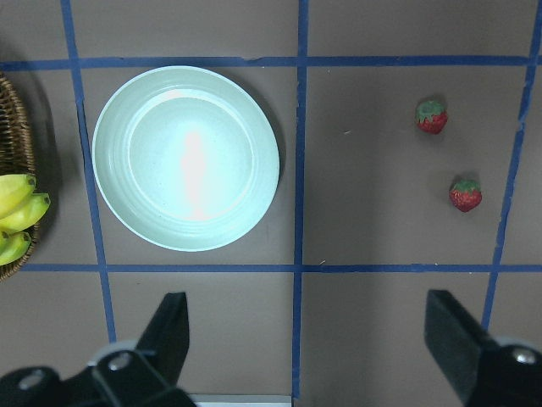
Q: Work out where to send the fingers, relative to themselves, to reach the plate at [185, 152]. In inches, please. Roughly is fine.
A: left: 5 / up: 1 / forward: 11
